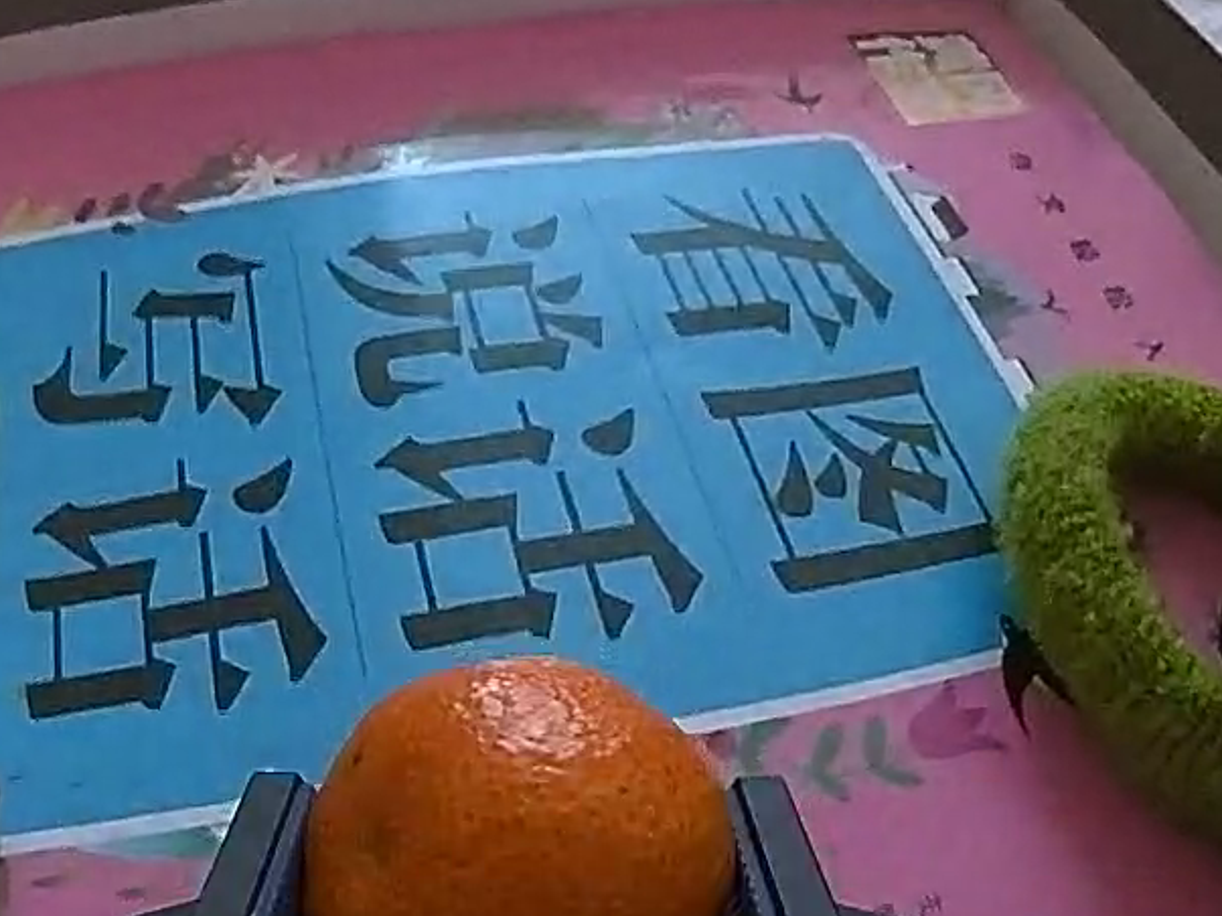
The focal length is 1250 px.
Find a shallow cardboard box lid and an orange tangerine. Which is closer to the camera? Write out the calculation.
Shallow cardboard box lid: at (1200, 71), depth ≈ 21.8 cm
Orange tangerine: at (521, 872), depth ≈ 9.6 cm
Comparison: 9.6 < 21.8
Answer: orange tangerine
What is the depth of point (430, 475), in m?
0.177
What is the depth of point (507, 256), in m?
0.206
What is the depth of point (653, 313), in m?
0.199
